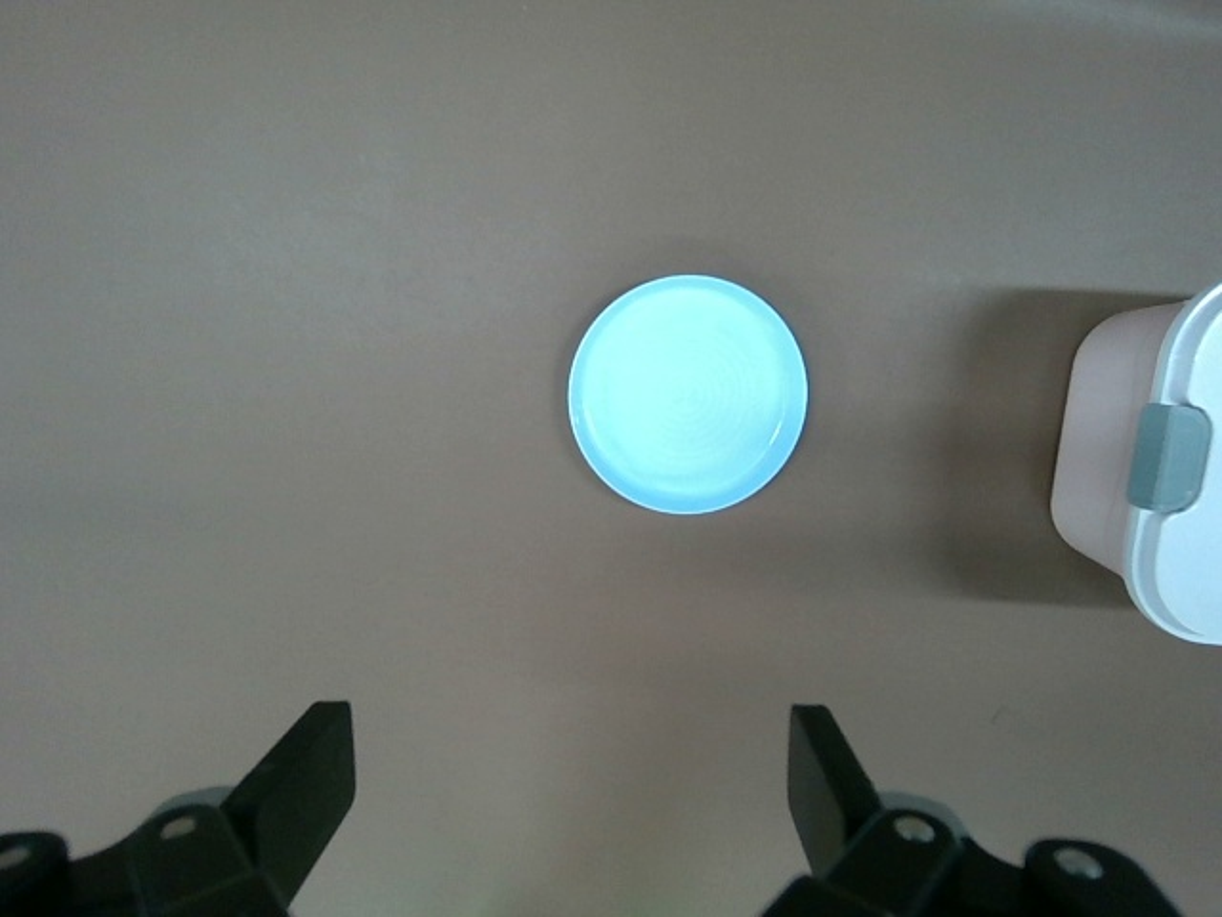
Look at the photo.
> Quick one: is the round pale blue plate at (690, 371) under 10 cm wide? Answer yes or no.
No
> Find the distance between the round pale blue plate at (690, 371) and the camera. No need to be exact.
Roughly 59 cm
